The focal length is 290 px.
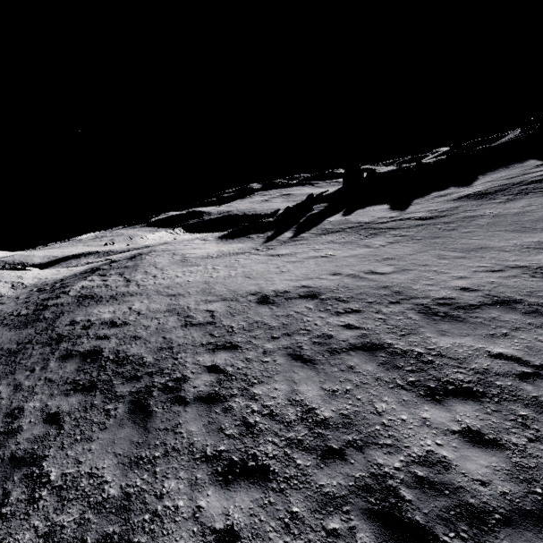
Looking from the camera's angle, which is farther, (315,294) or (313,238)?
(313,238)

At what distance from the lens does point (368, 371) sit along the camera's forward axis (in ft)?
21.5

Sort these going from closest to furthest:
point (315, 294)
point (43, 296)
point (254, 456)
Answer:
point (254, 456), point (315, 294), point (43, 296)

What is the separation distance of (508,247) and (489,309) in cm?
610

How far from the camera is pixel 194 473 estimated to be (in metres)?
5.01

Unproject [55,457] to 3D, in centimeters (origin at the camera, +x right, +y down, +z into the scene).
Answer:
(-457, 393, 590)

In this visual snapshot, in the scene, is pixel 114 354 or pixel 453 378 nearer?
pixel 453 378

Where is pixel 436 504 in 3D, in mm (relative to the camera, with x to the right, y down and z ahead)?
(2263, 3200, 3893)

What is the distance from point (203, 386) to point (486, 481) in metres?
5.67

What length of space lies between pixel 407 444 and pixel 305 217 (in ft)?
96.7

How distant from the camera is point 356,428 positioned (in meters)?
5.22

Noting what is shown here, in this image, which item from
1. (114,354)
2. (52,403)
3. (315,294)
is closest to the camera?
(52,403)

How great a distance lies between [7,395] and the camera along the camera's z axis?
8.35 metres

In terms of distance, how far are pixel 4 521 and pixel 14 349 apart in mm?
8815

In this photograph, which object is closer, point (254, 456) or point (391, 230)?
point (254, 456)

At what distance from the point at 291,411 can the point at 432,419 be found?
2.61m

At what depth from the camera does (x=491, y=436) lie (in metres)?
4.62

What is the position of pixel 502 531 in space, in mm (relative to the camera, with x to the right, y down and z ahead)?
(2836, 3205, 3503)

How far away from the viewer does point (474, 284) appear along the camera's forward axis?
30.9 ft

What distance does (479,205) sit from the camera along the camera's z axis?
20460 mm

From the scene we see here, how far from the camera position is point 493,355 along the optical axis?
6237mm

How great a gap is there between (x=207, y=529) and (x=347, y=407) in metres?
3.12

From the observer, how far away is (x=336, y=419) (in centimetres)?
549
